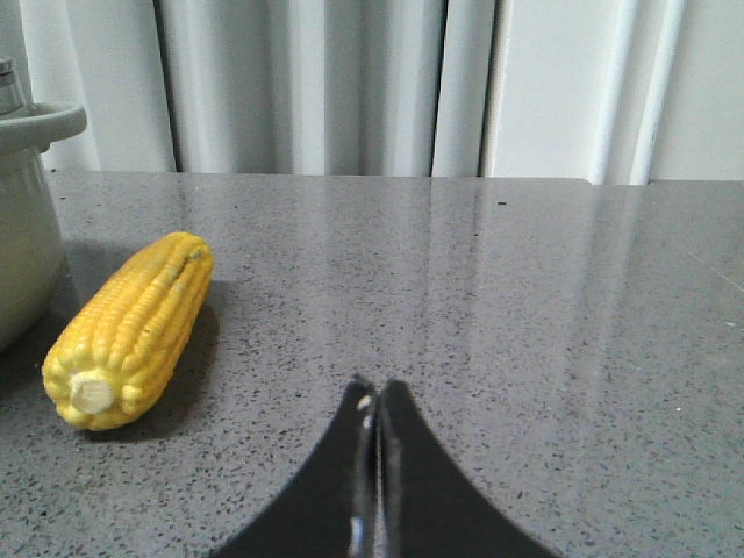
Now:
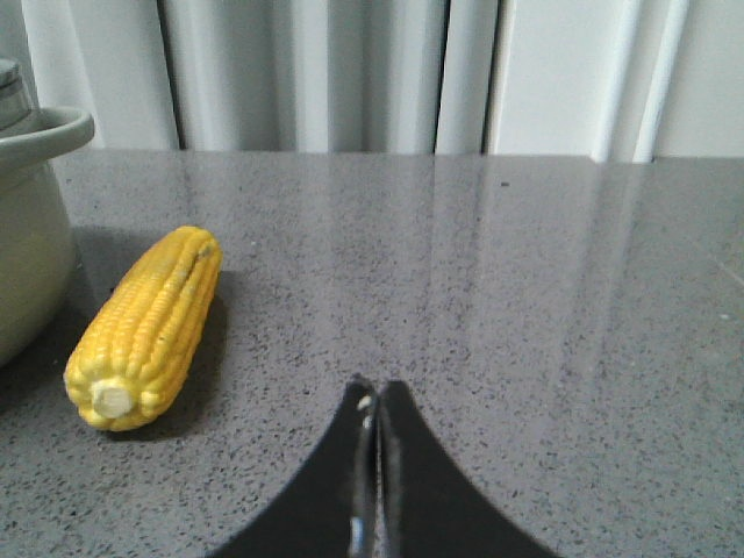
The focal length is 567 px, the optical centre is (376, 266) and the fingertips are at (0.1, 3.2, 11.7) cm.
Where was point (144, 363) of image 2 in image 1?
[127, 354]
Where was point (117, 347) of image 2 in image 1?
[100, 337]
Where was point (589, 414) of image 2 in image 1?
[596, 416]
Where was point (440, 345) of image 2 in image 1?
[438, 351]
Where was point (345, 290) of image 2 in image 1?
[341, 298]
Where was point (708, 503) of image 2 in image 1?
[726, 504]
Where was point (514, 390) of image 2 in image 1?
[516, 393]
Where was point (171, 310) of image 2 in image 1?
[158, 306]
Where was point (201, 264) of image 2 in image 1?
[192, 266]
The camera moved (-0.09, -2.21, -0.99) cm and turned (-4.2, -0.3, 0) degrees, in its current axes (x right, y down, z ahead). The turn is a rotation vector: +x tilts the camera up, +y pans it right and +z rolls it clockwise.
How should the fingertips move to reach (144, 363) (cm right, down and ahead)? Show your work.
Match in image 1: (127, 354)
Lens distortion: small
Without the rotation = (127, 354) rotated by (4.2, 0.3, 0) degrees = (133, 312)
Disparity in y = 312 - 363 = -51 px
Pixels from centre = 312 - 266 = 46 px
Depth = (focal length × move down - pixels from centre × move ahead) / disparity = (567 × (-2.21) - 46 × (-0.99)) / (-51) = (-1253.07 - (-45.54)) / (-51) = -1207.53 / (-51) = 23.7 cm
Right of the camera ≈ -9.6 cm
Down from the camera ≈ 3.9 cm
From the fingertips = (right, down, depth) - fingertips = (-9.6, 3.9, 23.7) - (0.1, 3.2, 11.7) = (-9.7, 0.7, 12.0) cm
Between the fingers? no
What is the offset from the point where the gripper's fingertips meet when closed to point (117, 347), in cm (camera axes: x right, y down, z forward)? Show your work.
Match in image 1: (100, 337)
Lens distortion: small
Without the rotation = (100, 337) rotated by (4.2, 0.3, 0) degrees = (105, 295)
Disparity in y = 295 - 347 = -52 px
Pixels from centre = 295 - 266 = 29 px
Depth = (focal length × move down - pixels from centre × move ahead) / disparity = (567 × (-2.21) - 29 × (-0.99)) / (-52) = (-1253.07 - (-28.71)) / (-52) = -1224.36 / (-52) = 23.5 cm
Right of the camera = (x - centre x) × depth / focal length = (117 - 376) × 23.5 / 567 = -10.7 cm
Down from the camera = (y - centre y) × depth / focal length = (347 - 266) × 23.5 / 567 = 3.4 cm
From the fingertips = (right, down, depth) - fingertips = (-10.7, 3.4, 23.5) - (0.1, 3.2, 11.7) = (-10.8, 0.2, 11.8) cm
Between the fingers? no
